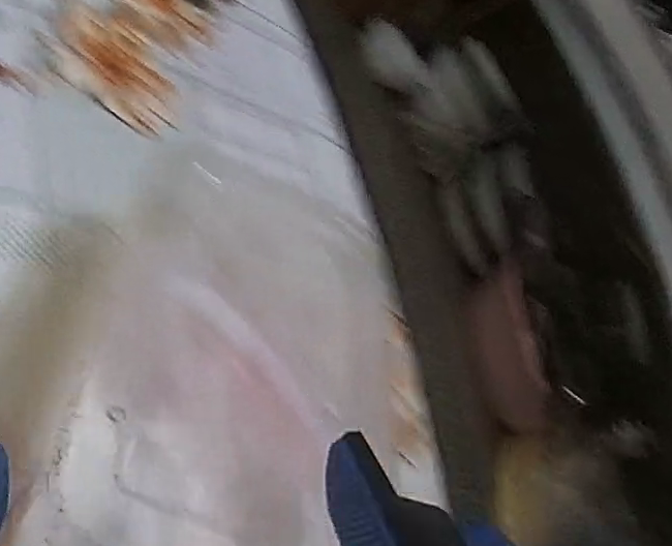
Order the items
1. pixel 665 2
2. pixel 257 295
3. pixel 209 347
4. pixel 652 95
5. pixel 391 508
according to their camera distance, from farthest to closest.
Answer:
1. pixel 665 2
2. pixel 652 95
3. pixel 257 295
4. pixel 209 347
5. pixel 391 508

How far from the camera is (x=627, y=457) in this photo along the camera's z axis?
1029 millimetres

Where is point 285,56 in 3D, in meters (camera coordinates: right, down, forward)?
(-0.030, -0.155, 0.439)

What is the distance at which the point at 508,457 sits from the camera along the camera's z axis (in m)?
0.838

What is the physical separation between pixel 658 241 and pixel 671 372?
44.6cm

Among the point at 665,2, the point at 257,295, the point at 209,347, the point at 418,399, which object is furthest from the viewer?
the point at 665,2

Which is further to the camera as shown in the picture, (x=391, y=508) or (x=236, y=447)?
(x=236, y=447)

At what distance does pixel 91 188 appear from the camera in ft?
0.736

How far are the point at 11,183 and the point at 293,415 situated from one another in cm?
15.8

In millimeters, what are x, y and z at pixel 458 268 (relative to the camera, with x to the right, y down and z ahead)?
(192, -8, 981)

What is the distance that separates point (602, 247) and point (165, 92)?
98.0 cm

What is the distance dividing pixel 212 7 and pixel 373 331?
8.83 inches

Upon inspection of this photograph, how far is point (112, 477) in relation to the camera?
18.4 centimetres

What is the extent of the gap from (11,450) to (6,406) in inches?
0.51

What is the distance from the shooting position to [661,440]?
100.7 cm

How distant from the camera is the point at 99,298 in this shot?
8.18 inches

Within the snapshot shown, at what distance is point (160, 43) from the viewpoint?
30.8 centimetres

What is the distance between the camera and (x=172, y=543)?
0.195m

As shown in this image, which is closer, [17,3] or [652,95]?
[17,3]

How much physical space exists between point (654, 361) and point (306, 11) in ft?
2.797

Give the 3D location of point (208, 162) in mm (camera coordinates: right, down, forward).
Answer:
(-60, -53, 300)

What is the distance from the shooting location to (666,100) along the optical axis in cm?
65.5
